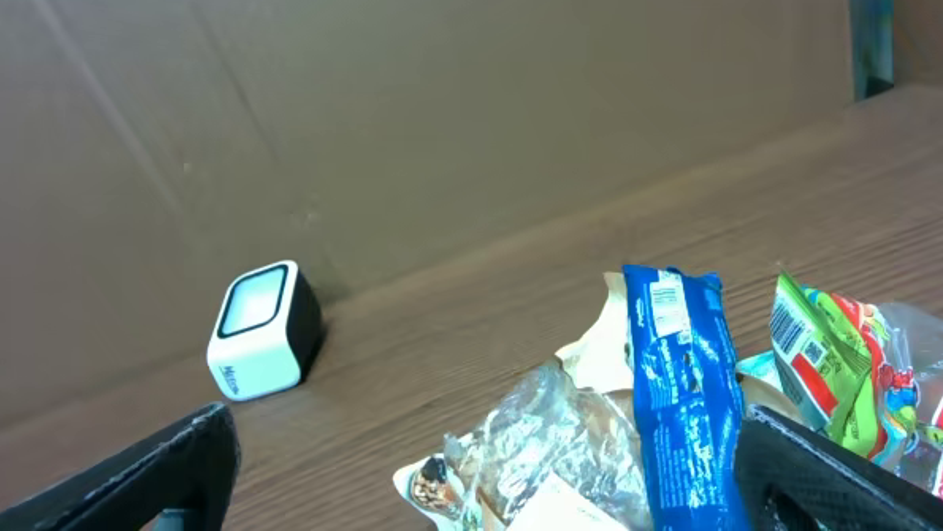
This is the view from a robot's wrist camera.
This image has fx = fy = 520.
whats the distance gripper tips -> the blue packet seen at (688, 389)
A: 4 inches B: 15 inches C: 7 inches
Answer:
C
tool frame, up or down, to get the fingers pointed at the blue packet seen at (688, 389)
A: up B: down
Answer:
B
